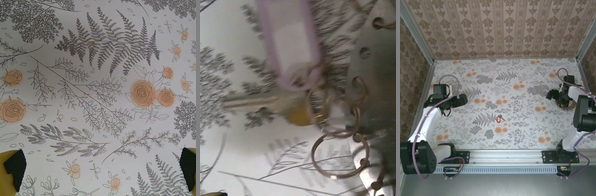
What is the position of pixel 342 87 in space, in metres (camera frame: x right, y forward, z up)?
(0.018, 0.093, 0.004)

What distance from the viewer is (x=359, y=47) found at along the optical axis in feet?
0.289

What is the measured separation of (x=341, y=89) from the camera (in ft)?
0.306

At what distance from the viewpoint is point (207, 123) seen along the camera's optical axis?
12.2cm

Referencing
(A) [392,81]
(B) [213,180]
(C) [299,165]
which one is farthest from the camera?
(B) [213,180]

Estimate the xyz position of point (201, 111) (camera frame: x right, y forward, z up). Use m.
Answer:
(-0.048, 0.122, -0.007)

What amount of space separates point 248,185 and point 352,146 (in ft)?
0.196

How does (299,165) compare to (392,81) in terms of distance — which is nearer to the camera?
(392,81)

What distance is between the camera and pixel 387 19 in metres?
0.083

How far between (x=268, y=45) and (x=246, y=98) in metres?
0.027

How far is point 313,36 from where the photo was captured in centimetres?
9.4

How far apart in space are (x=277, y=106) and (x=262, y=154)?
0.026 meters

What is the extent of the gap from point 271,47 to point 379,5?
47mm

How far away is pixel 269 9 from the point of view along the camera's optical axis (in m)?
0.099

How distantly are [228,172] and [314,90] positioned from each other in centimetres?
6.6

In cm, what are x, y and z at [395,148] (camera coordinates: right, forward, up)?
(4.0, 8.9, -2.0)

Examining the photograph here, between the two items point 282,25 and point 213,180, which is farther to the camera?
point 213,180

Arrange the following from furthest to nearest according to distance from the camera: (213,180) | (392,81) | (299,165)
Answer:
(213,180) → (299,165) → (392,81)

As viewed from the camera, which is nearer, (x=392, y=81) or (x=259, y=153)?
(x=392, y=81)

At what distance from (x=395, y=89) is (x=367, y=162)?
33 millimetres

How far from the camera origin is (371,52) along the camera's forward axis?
87 mm

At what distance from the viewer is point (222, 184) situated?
0.413 feet

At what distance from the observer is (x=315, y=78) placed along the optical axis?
0.317 ft
